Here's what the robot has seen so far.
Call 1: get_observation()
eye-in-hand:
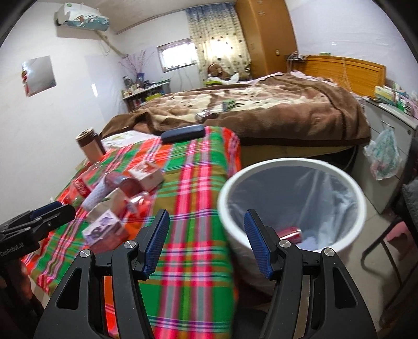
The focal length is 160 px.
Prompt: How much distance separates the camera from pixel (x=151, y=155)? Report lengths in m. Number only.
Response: 0.447

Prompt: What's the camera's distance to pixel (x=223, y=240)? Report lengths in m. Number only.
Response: 0.197

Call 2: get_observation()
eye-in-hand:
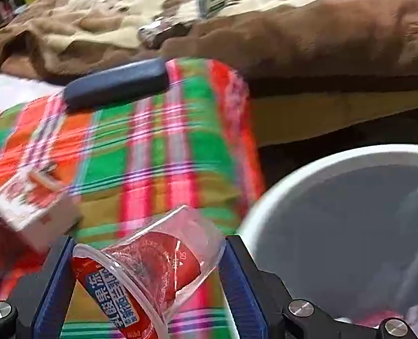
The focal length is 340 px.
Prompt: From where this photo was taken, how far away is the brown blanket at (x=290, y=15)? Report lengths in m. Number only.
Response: 0.625

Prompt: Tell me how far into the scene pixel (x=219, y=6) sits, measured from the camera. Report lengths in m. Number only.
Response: 0.819

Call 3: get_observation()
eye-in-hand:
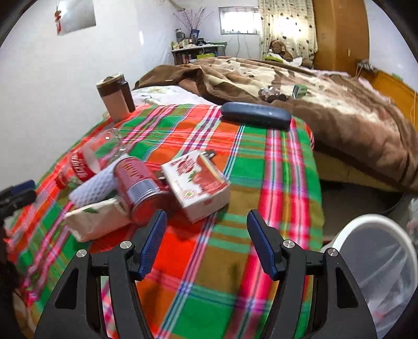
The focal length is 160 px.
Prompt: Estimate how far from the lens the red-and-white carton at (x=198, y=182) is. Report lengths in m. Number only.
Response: 0.163

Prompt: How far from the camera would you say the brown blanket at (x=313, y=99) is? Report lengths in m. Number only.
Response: 0.572

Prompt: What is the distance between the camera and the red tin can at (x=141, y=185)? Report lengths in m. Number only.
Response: 0.149

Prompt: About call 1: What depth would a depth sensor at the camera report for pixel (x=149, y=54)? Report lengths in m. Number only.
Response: 2.107

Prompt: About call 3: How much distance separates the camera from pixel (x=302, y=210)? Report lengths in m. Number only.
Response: 0.157

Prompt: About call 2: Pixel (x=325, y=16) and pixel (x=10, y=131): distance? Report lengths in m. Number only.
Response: 0.610

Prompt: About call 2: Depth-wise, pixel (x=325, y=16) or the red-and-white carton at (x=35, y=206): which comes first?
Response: red-and-white carton at (x=35, y=206)

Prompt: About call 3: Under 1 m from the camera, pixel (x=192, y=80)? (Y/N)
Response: Y.

